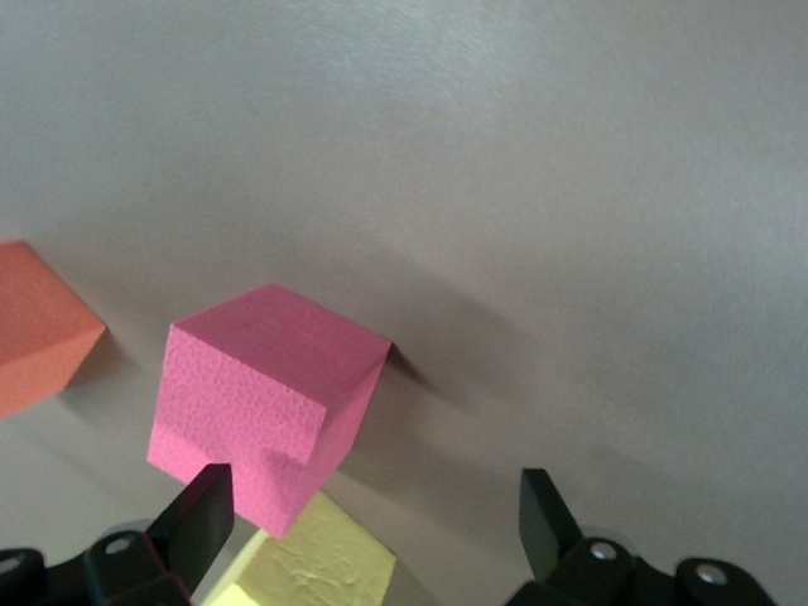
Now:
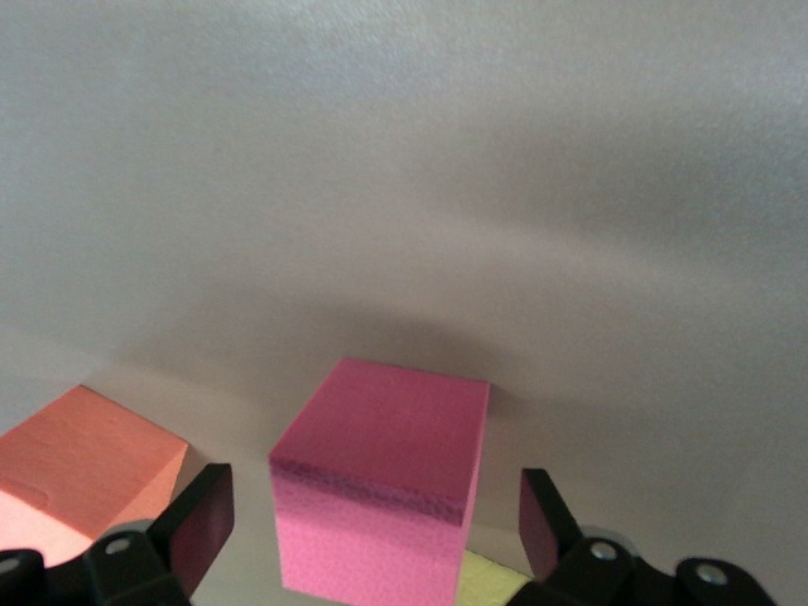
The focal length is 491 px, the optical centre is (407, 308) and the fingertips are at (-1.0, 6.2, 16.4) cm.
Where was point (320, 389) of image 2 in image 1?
[240, 296]
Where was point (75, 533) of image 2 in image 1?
out of view
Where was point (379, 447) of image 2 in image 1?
[272, 351]
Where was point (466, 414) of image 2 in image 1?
[361, 355]
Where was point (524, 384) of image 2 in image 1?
[422, 352]
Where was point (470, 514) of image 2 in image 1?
[340, 451]
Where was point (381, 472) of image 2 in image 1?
[264, 367]
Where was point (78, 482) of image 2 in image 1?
out of view
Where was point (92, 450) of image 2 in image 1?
[12, 299]
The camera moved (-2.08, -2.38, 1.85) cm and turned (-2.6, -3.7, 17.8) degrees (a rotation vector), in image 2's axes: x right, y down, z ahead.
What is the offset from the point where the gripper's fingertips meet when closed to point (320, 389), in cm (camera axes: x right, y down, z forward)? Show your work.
In image 1: (240, 296)
Lens distortion: small
Corrected for the turn = (240, 296) rotated by (2.6, 3.7, -17.8) degrees = (275, 320)
Shift in y = 320 - 389 = -69 px
Pixels from centre = 320 - 308 = 12 px
Depth = (focal length × move down - pixels from centre × move ahead) / shift = (491 × (-2.38) - 12 × 1.85) / (-69) = (-1168.58 - 22.2) / (-69) = -1190.78 / (-69) = 17.3 cm
Right of the camera = (x - centre x) × depth / focal length = (320 - 407) × 17.3 / 491 = -3.1 cm
Down from the camera = (y - centre y) × depth / focal length = (389 - 308) × 17.3 / 491 = 2.9 cm
From the fingertips = (right, down, depth) - fingertips = (-3.1, 2.9, 17.3) - (-1.0, 6.2, 16.4) = (-2.1, -3.3, 0.9) cm
Between the fingers? no
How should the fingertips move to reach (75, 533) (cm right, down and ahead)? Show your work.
In image 1: out of view, so can't triangulate
Depth ≈ 18.8 cm
Right of the camera ≈ -12.9 cm
Down from the camera ≈ 8.7 cm
From the fingertips = (right, down, depth) - fingertips = (-12.9, 8.7, 18.8) - (-1.0, 6.2, 16.4) = (-11.9, 2.5, 2.4) cm
Between the fingers? no
